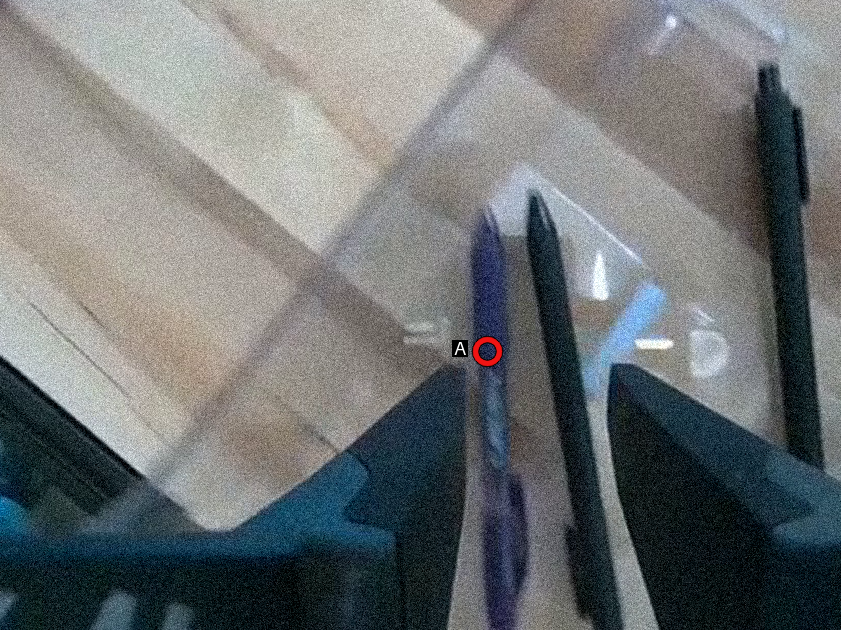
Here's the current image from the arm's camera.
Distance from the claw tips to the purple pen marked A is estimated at 0.097 metres.
